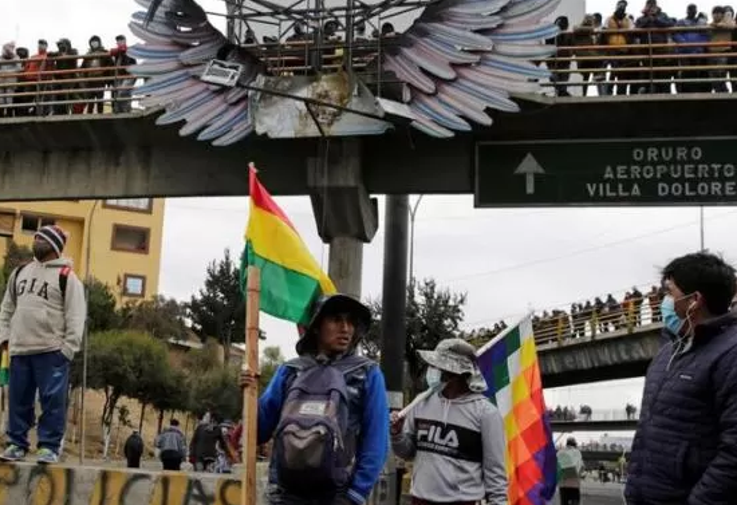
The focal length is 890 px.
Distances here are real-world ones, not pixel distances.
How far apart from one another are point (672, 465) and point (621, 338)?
31576mm

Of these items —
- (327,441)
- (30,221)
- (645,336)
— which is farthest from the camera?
(30,221)

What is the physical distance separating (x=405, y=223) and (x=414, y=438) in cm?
1446

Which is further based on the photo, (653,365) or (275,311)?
(275,311)

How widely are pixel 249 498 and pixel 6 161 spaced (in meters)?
14.1

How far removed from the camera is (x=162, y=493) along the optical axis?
583 centimetres

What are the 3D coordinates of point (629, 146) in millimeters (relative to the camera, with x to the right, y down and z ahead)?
(4187, -1683, 14991)

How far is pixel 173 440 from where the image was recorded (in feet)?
58.3

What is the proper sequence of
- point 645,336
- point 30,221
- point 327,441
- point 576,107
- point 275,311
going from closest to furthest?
point 327,441, point 275,311, point 576,107, point 645,336, point 30,221

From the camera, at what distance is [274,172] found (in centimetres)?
1571

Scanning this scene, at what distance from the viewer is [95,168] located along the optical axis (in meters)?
16.6

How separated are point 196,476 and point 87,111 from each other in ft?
40.1

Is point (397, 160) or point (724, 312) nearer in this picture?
point (724, 312)

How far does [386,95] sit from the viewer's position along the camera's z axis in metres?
14.5

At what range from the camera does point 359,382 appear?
14.1ft

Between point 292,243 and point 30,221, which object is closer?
point 292,243

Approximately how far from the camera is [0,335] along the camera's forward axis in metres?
6.24

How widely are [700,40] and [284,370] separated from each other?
42.9ft

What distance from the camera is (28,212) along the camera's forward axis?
6279cm

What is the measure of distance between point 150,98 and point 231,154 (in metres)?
2.04

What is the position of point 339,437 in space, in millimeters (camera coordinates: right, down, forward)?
(-131, 840, 3988)

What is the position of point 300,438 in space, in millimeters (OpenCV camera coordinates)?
(-303, 836, 3927)

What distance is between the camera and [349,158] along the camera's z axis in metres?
15.2
